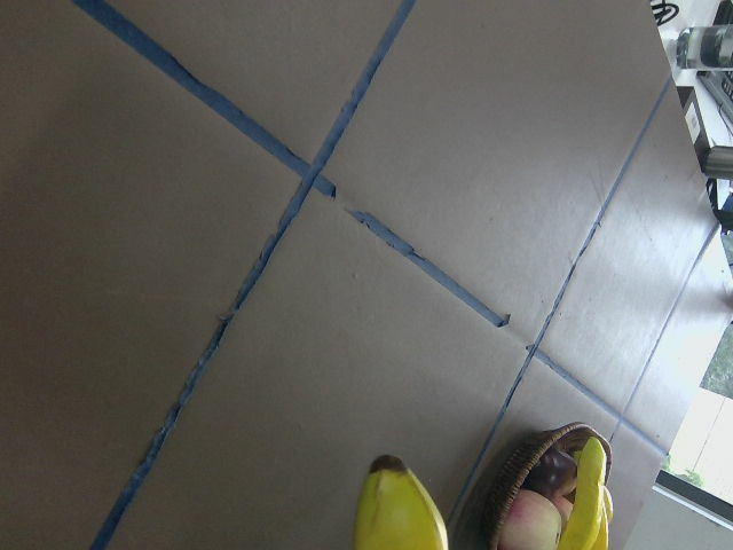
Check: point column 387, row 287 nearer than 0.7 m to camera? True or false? true
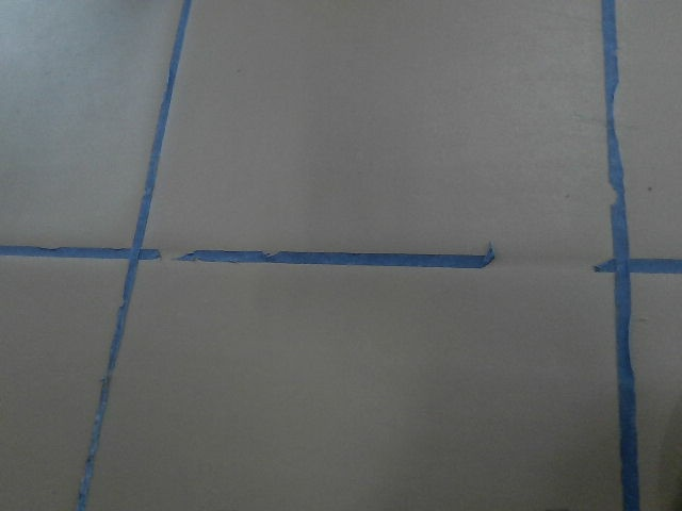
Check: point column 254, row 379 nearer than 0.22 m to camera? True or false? false
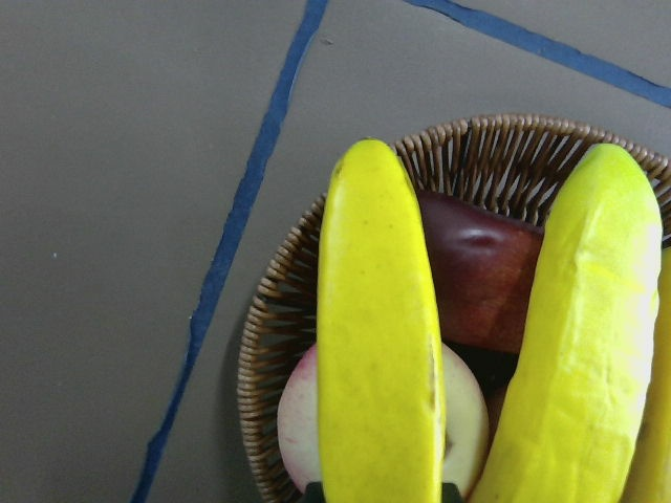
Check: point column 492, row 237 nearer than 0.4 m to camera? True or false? true
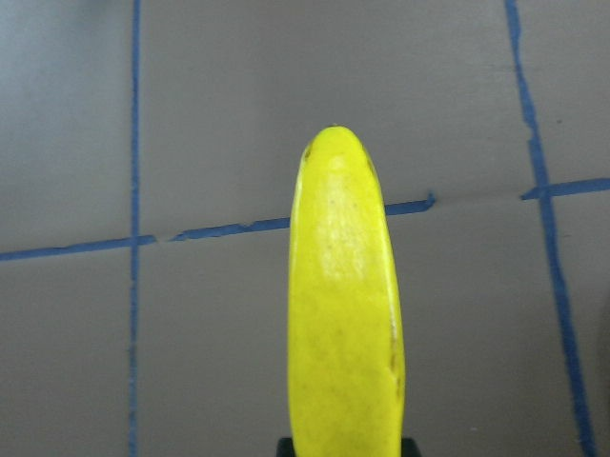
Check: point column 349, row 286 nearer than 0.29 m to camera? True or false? true
